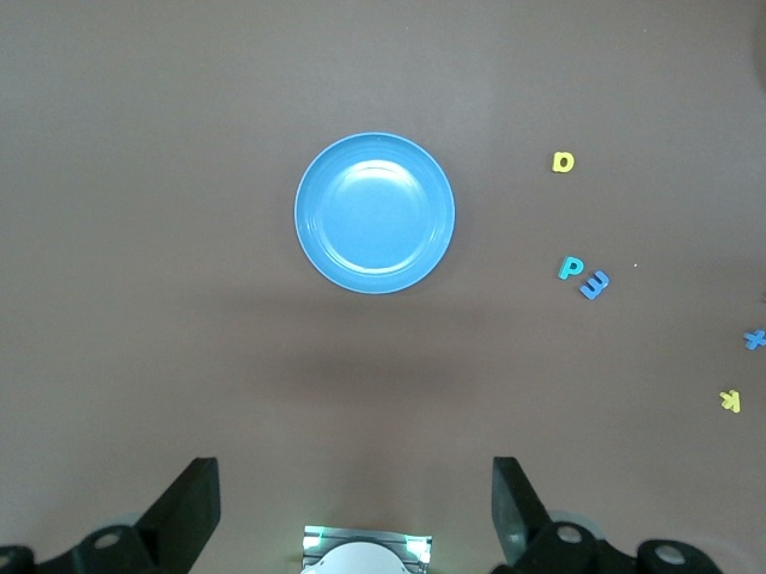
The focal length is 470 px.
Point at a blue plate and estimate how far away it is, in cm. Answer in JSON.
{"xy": [374, 200], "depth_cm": 58.3}
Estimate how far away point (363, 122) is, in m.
0.567
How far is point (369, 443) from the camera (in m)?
0.659
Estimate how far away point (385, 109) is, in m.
0.564
